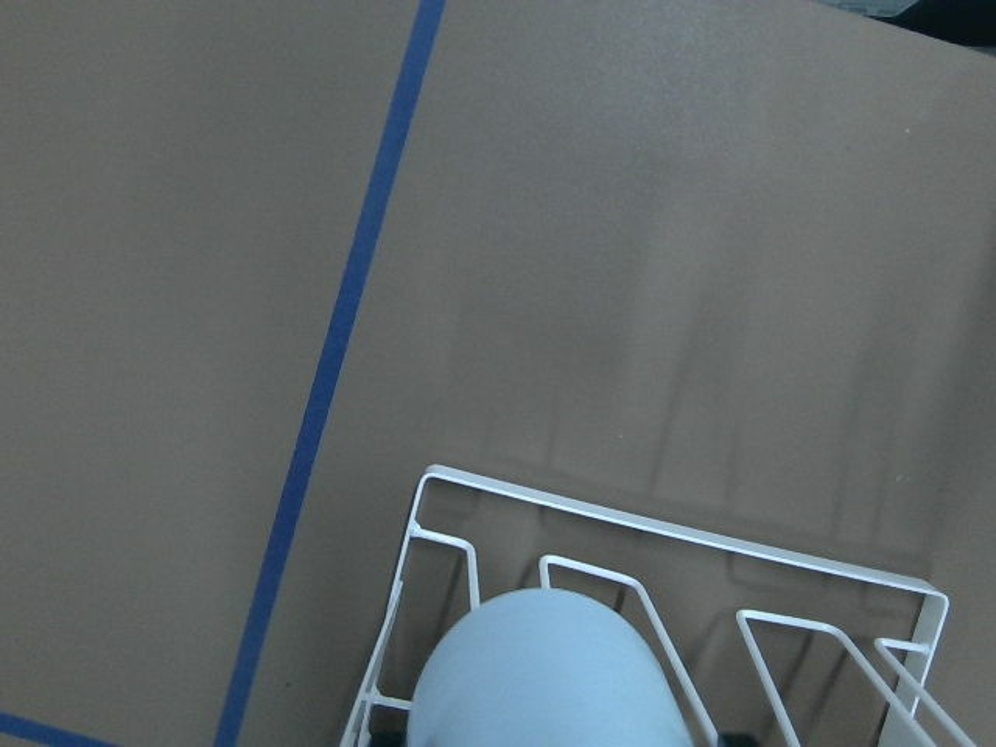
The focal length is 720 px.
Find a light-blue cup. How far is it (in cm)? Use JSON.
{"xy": [540, 668], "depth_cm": 15.2}
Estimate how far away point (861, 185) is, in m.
0.298
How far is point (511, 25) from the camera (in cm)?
29.4
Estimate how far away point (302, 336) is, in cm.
30.8
